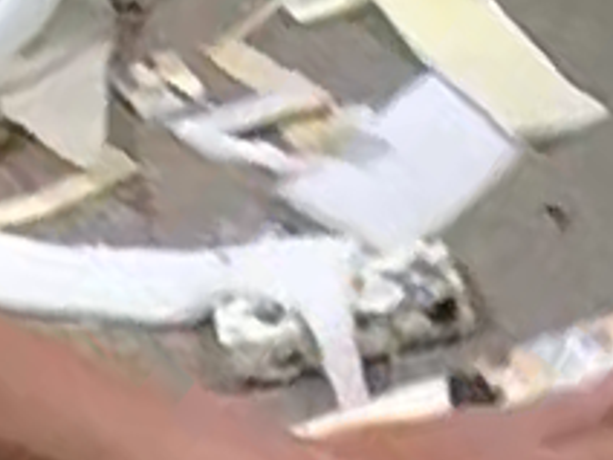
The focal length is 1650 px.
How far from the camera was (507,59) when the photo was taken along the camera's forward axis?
31.35 inches

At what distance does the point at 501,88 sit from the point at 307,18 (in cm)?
12.8

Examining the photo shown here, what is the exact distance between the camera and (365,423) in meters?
0.457

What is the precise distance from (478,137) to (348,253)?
0.108 m

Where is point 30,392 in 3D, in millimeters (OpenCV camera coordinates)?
(-68, 40, 406)

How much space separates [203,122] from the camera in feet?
2.594

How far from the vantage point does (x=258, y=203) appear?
744 mm

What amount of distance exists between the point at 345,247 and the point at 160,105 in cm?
15.4

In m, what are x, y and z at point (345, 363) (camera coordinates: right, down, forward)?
(0.015, 0.052, 0.644)

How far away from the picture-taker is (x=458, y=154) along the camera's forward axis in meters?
0.764

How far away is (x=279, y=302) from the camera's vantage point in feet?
2.182

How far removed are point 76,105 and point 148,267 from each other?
0.127 m

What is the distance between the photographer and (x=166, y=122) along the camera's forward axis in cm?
79.5

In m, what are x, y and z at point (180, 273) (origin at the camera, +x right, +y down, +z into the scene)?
(-0.053, 0.018, 0.700)

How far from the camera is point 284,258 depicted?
694 millimetres

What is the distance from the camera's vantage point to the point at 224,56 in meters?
0.810

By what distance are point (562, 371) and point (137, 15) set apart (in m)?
0.457
